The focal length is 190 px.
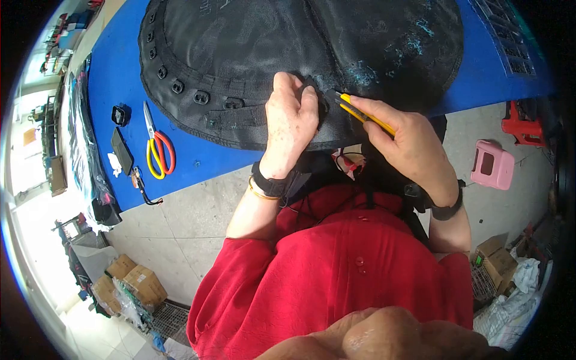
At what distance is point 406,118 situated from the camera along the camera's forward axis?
17.2 cm

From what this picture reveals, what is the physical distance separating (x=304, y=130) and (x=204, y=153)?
227 mm

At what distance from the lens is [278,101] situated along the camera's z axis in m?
0.231

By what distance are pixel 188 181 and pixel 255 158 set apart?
0.601 ft

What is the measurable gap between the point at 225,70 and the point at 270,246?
1.110 feet

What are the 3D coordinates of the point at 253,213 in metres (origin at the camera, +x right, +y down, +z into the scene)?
(-0.057, 0.067, 0.313)

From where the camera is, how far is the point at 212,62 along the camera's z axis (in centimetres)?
29.8

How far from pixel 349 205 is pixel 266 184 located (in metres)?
0.190

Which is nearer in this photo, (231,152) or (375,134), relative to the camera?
(375,134)

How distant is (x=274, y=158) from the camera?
259mm

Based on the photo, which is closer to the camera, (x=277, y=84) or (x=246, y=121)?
(x=277, y=84)

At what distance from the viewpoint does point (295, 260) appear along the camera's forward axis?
204mm

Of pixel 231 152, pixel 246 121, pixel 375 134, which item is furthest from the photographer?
pixel 231 152

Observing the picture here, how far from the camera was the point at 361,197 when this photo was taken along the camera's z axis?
37.7 cm

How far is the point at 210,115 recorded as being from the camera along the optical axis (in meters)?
0.324

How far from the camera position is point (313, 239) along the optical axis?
0.709 ft

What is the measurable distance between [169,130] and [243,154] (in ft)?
0.663

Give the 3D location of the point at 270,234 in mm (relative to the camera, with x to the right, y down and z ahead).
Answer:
(-28, 110, 329)

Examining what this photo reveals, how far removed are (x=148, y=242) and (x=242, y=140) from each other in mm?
2293

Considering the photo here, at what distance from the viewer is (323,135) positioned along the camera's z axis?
0.298 meters

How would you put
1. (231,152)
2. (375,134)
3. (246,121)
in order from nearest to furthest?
(375,134) < (246,121) < (231,152)

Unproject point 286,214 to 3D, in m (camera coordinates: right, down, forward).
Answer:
(0.000, 0.094, 0.443)
